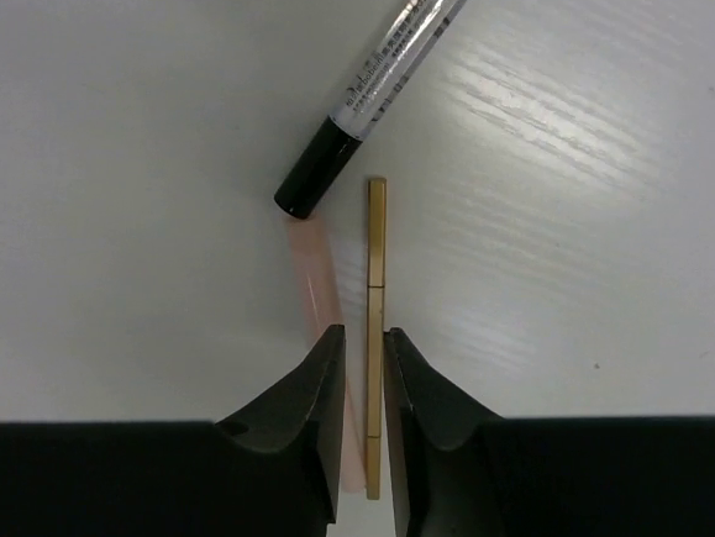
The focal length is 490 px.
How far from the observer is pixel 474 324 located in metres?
0.190

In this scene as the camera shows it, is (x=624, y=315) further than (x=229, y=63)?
Yes

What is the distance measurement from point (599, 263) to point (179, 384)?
0.178 meters

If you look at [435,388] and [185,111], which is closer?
[435,388]

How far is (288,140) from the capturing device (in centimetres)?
16.5

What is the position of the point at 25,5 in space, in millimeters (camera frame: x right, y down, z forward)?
(-105, -83, 154)

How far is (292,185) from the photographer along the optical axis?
163 millimetres

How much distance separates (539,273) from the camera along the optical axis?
179mm

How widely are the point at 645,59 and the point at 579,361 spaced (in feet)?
0.369

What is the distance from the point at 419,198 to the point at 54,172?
0.131 metres

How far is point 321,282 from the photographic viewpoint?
0.603 feet

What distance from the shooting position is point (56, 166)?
0.575 feet

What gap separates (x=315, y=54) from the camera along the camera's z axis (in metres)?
0.153

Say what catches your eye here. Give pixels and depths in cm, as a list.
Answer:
- peach-pink stick (311,270): 18.1 cm

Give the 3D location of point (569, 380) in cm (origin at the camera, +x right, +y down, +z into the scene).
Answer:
(8.8, 4.6, 19.7)

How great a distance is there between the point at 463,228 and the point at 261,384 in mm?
108

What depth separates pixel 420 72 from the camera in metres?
0.153

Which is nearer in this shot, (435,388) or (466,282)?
(435,388)
